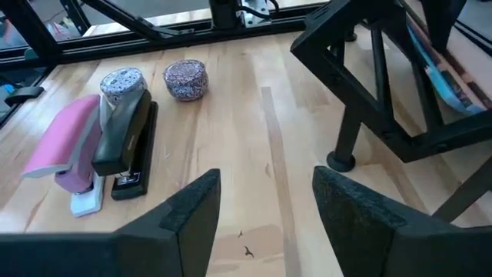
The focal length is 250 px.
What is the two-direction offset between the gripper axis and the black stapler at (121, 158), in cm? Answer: Aligning the claw with the black stapler at (121, 158) in gripper coordinates takes 12.9 centimetres to the left and 4.6 centimetres down.
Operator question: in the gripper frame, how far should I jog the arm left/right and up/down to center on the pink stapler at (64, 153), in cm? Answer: The alignment correction needed for the pink stapler at (64, 153) in the gripper's frame is 17.8 centimetres to the left and 3.8 centimetres down.
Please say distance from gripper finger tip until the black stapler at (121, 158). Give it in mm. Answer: approx 182 millimetres
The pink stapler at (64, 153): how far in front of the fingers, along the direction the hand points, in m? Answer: Around 0.114 metres forward.
